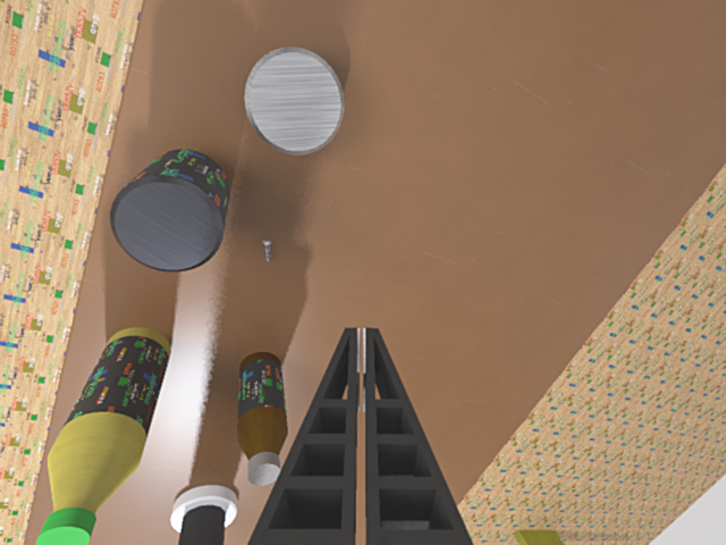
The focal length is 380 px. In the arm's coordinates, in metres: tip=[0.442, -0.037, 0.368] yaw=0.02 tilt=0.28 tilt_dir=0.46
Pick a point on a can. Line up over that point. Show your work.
Can: at (294, 100)
Going straight down, the gripper lands at: (287, 162)
Gap right in the picture: about 0.008 m
Gap up in the picture: about 0.059 m
Picture right, in the arm's axes = (cos(yaw), sin(yaw)) = (cos(0.02), sin(0.02)) = (1.000, 0.020)
Picture up, in the arm's axes = (-sin(yaw), cos(yaw)) = (-0.020, 1.000)
Move = gap right * picture right + gap up * picture up = 0.008 * (1.000, 0.020) + 0.059 * (-0.020, 1.000) = (0.007, 0.059) m
Goal = tip + move = (0.442, -0.037) + (0.007, 0.059) = (0.449, 0.022) m
Length of the move = sqrt(0.007^2 + 0.059^2) = 0.059 m
Lined up before moving (within 0.02 m)? 0.059 >= 0.02, so no
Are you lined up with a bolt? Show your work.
Bolt: at (267, 249)
Going straight down, the gripper lands at: (287, 162)
Gap right in the picture: about -0.030 m
Gap up in the picture: about -0.088 m
Picture right, in the arm's axes = (cos(yaw), sin(yaw)) = (cos(0.02), sin(0.02)) = (1.000, 0.020)
Picture up, in the arm's axes = (-sin(yaw), cos(yaw)) = (-0.020, 1.000)
Move = gap right * picture right + gap up * picture up = -0.030 * (1.000, 0.020) + (-0.088) * (-0.020, 1.000) = (-0.028, -0.089) m
Goal = tip + move = (0.442, -0.037) + (-0.028, -0.089) = (0.414, -0.126) m
Length of the move = sqrt((-0.028)^2 + (-0.089)^2) = 0.093 m
Lined up (within 0.02 m)? 0.093 >= 0.02, so no
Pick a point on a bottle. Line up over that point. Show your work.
Bottle: at (261, 416)
Going straight down, the gripper lands at: (287, 162)
Gap right in the picture: about -0.055 m
Gap up in the picture: about -0.228 m
Picture right, in the arm's axes = (cos(yaw), sin(yaw)) = (cos(0.02), sin(0.02)) = (1.000, 0.020)
Picture up, in the arm's axes = (-sin(yaw), cos(yaw)) = (-0.020, 1.000)
Move = gap right * picture right + gap up * picture up = -0.055 * (1.000, 0.020) + (-0.228) * (-0.020, 1.000) = (-0.050, -0.229) m
Goal = tip + move = (0.442, -0.037) + (-0.050, -0.229) = (0.392, -0.266) m
Length of the move = sqrt((-0.050)^2 + (-0.229)^2) = 0.234 m
Lined up before moving (within 0.02 m)? 0.234 >= 0.02, so no
